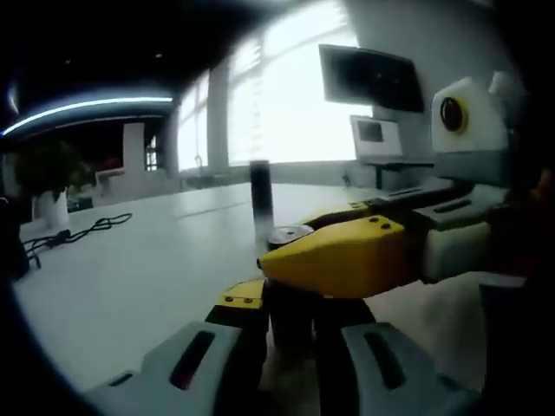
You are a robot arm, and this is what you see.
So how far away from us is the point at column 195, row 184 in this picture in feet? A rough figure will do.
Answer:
7 ft
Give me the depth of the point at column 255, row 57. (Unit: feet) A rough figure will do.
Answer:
6 ft
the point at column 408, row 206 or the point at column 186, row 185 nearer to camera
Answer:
the point at column 408, row 206
